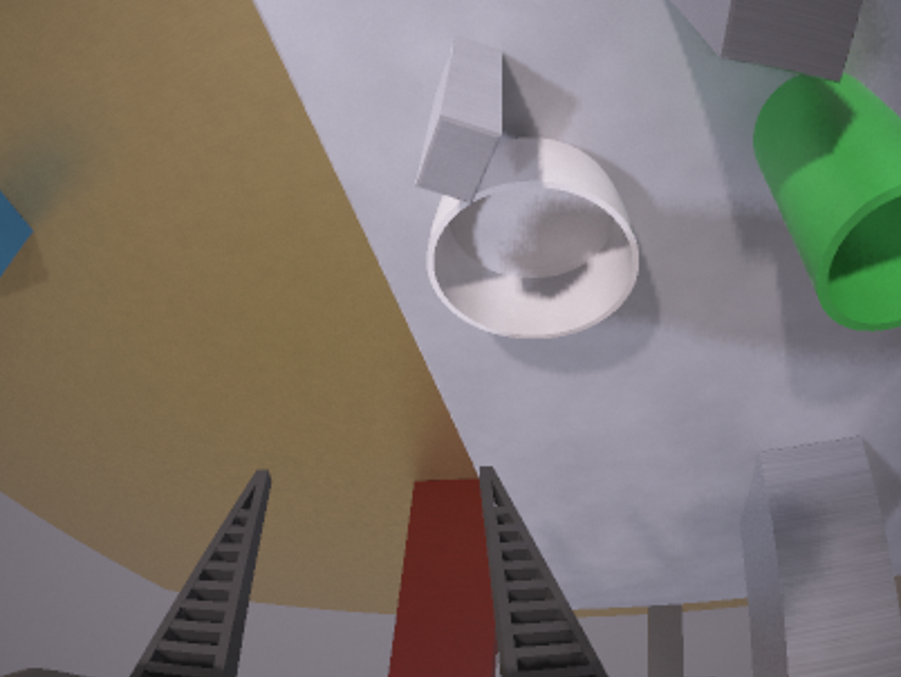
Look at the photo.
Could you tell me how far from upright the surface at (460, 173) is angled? 90 degrees.
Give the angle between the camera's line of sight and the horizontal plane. 40 degrees.
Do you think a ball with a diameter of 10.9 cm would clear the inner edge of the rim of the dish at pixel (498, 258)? No.
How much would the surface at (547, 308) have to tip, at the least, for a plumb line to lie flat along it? 4 degrees.
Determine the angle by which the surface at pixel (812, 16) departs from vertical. 90 degrees.
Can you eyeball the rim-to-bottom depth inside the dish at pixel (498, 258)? 2.8 cm.
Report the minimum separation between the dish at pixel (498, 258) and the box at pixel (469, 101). 1.1 cm.
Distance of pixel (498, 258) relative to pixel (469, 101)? 9.7 cm.
